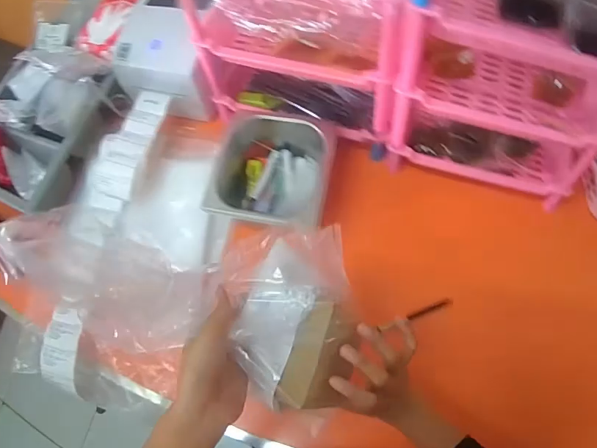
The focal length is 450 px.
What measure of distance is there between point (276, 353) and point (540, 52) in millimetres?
436

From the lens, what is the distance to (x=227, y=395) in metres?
0.343

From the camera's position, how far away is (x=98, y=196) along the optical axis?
2.268ft

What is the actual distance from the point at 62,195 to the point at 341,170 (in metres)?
0.507

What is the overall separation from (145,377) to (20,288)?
0.270 m

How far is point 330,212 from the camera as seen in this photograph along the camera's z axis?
665 millimetres

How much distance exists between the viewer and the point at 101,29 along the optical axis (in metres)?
0.752

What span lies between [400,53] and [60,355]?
0.619m

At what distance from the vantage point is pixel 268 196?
686 mm

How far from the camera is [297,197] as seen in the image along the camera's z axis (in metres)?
0.688

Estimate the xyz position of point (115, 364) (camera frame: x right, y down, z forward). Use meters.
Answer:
(-0.262, 0.211, 0.592)

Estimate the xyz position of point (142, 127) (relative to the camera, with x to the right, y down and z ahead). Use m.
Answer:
(-0.258, -0.150, 0.697)

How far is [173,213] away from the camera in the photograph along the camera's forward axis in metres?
0.691

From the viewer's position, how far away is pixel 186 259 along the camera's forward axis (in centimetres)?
65.6

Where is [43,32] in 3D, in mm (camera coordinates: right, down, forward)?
(-538, -366, 761)

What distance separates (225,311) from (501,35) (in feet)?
1.414

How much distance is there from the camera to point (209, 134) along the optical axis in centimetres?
79.9
